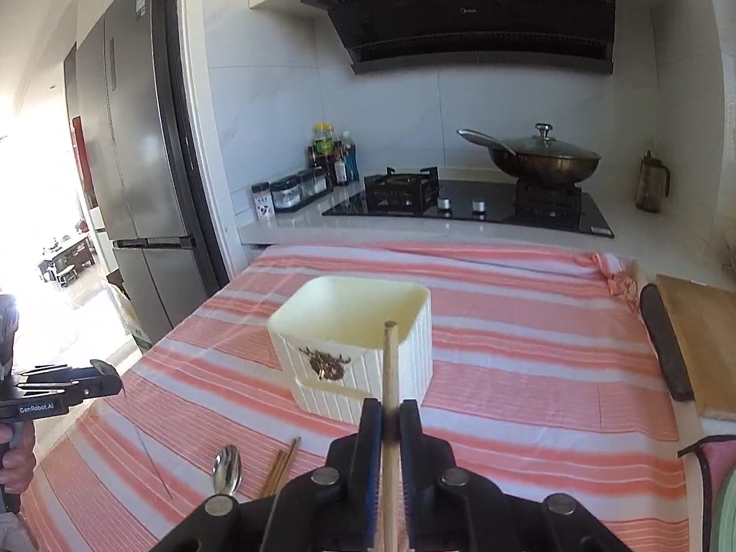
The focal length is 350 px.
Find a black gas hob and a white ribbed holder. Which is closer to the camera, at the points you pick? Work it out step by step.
Black gas hob: at (423, 195), depth ≈ 94.7 cm
White ribbed holder: at (329, 327), depth ≈ 44.4 cm
Comparison: 44.4 < 94.7
Answer: white ribbed holder
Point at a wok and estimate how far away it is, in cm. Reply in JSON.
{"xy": [541, 160], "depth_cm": 69.6}
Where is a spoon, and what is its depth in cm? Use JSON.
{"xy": [226, 464], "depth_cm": 32.8}
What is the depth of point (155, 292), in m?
1.278
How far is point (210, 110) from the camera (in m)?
0.732
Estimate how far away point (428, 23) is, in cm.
76.9
